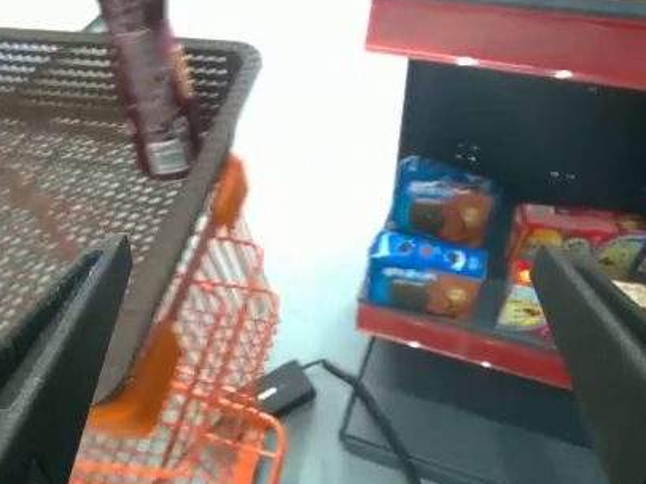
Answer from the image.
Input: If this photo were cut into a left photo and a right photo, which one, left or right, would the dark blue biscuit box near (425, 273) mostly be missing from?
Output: left
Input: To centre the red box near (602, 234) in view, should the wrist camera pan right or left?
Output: right
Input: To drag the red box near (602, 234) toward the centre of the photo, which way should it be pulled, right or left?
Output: left
